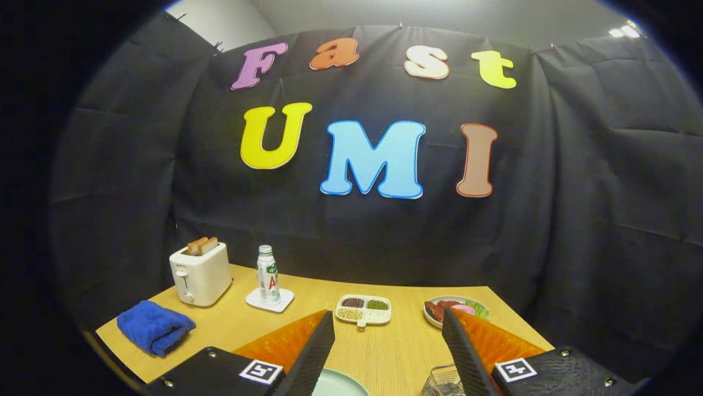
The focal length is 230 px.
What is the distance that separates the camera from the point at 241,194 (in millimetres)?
876

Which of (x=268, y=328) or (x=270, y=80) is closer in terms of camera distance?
(x=268, y=328)

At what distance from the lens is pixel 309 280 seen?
815mm

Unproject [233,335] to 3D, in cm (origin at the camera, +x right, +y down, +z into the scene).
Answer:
(-30.6, 36.2, 41.9)

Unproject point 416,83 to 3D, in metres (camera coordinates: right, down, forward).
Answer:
(0.222, -0.505, 0.764)

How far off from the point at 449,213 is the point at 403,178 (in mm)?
209

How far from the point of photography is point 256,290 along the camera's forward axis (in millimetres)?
660

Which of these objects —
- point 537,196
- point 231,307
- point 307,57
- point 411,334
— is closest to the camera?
point 411,334

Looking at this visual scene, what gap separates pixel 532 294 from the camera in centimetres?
65.5

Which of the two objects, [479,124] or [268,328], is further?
[479,124]

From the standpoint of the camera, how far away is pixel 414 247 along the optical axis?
0.77m

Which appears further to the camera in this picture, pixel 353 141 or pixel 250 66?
pixel 250 66

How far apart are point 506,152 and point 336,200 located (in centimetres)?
65.3

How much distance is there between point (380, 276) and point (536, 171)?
750 mm

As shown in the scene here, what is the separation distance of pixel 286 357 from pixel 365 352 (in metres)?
0.44

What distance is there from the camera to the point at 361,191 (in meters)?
0.79

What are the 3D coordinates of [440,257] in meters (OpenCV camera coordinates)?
(0.309, 0.238, 0.753)

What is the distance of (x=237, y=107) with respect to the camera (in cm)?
88.7

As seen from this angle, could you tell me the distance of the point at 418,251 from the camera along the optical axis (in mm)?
764

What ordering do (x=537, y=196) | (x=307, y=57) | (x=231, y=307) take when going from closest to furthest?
(x=231, y=307) < (x=537, y=196) < (x=307, y=57)

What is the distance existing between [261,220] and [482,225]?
820mm

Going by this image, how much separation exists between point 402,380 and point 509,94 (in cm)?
111.8

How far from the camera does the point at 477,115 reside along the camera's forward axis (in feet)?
2.39
